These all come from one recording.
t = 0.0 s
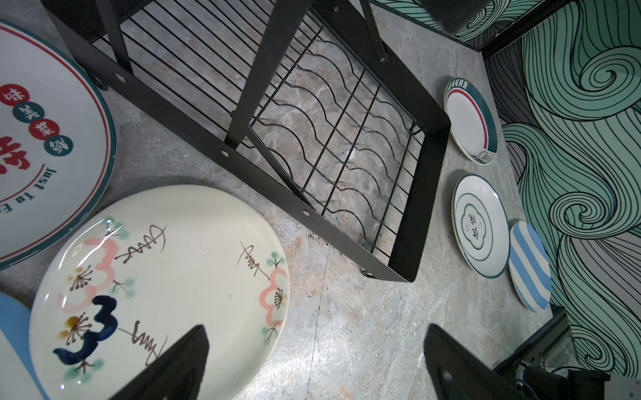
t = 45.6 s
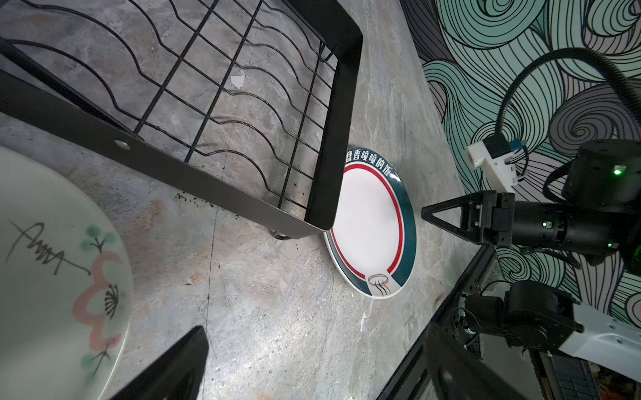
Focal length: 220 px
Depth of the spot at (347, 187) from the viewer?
About 12.9 in
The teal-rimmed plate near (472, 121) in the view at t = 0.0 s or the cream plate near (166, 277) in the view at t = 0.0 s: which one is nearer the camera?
The cream plate
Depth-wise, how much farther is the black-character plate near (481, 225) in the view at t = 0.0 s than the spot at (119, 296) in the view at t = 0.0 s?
About 12.2 in
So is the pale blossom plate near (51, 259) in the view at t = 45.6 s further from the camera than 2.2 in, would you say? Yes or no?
Yes
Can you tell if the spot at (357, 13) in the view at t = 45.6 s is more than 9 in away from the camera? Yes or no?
Yes
